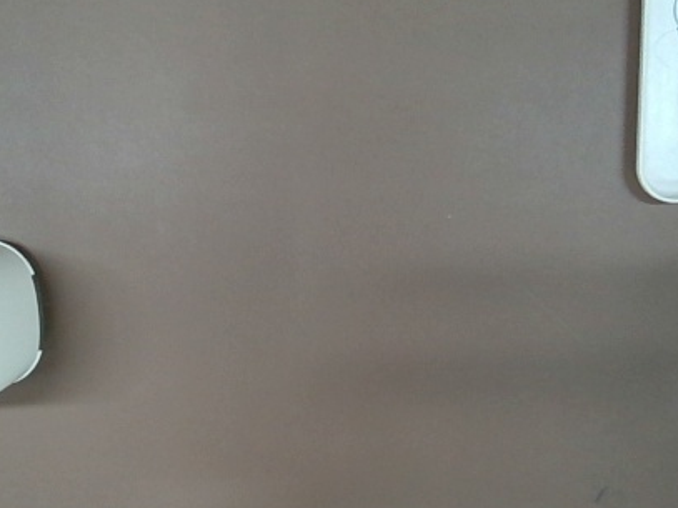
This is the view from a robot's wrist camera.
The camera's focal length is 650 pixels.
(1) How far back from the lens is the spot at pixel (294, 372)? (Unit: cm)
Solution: I'd estimate 60.1 cm.
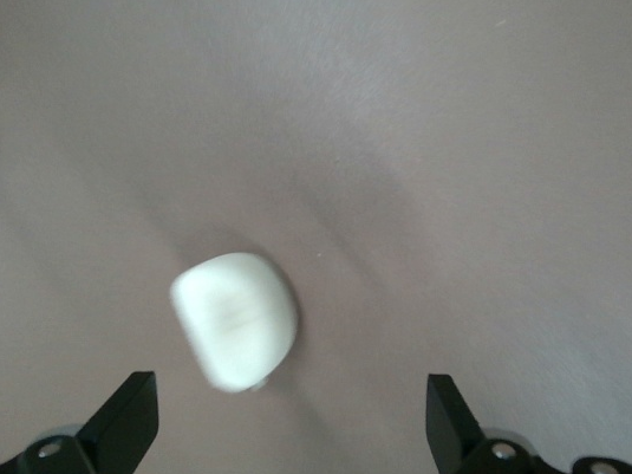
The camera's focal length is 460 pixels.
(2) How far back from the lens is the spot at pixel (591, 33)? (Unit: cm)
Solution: I'd estimate 19.9 cm.
